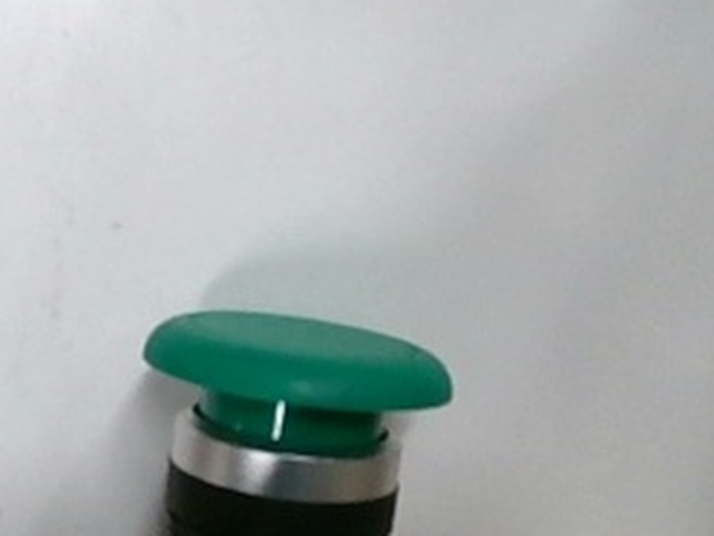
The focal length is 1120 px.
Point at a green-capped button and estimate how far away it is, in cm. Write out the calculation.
Pixel: (312, 387)
Opposite edges: (151, 364), (439, 405)
Apparent size = √((439 − 151)² + (405 − 364)²) = 291 px
Actual size ≈ 3.5 cm
Depth = focal length × actual size ÷ apparent size = 1120 × 3.5 ÷ 291 = 13.5 cm
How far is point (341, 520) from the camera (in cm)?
13.3
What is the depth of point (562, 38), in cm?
15.8
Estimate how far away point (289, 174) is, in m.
0.155
